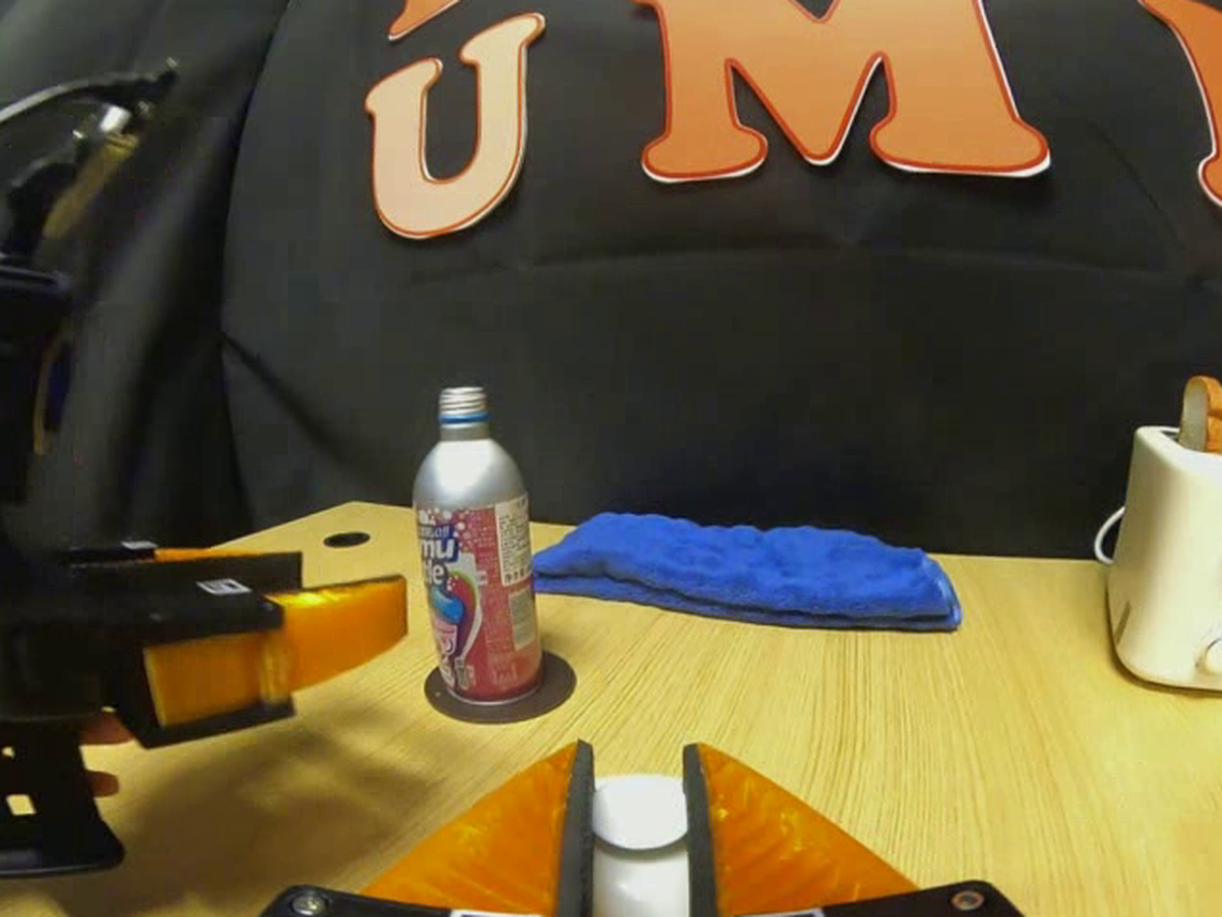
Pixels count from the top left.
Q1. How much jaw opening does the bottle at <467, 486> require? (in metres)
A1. 0.057 metres

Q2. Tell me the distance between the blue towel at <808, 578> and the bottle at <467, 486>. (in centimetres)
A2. 29.6 centimetres

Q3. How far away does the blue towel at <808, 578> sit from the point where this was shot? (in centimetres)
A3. 47.1 centimetres

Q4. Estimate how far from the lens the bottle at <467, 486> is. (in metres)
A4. 0.295 metres

